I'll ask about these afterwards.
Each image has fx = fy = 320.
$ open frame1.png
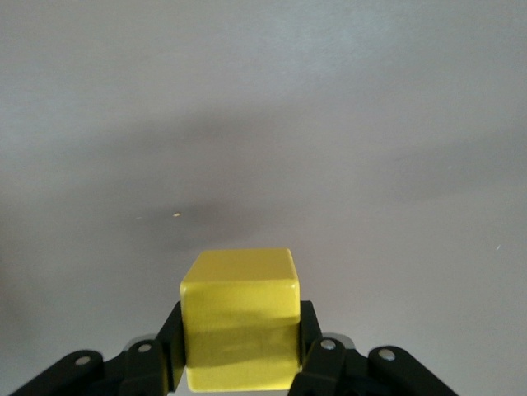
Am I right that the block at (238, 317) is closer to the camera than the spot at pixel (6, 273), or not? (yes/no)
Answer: Yes.
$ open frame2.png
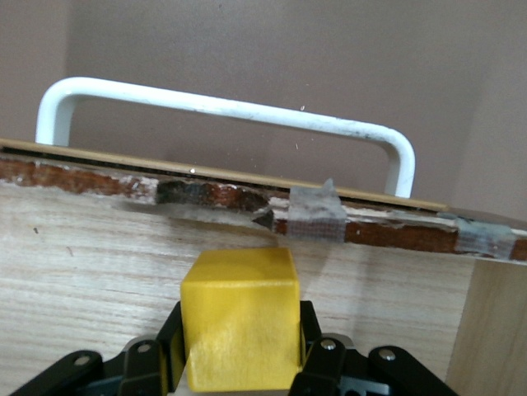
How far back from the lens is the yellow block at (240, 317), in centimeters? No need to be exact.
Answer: 13
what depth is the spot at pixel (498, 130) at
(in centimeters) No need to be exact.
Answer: 29
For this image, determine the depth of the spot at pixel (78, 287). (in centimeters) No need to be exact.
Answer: 18
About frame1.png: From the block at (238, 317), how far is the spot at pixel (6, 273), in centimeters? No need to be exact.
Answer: 42
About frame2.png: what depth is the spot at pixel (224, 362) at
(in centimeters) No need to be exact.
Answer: 13
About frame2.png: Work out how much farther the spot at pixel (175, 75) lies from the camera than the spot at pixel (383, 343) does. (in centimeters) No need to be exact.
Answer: 7
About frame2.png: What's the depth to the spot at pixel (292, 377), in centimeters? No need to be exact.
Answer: 13
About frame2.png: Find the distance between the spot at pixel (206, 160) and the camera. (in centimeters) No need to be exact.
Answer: 28
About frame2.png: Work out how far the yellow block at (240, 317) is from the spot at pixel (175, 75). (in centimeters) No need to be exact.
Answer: 21
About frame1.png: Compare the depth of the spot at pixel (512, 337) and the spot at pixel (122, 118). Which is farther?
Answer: spot at pixel (512, 337)
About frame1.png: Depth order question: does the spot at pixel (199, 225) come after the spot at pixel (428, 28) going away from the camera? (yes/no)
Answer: Yes.
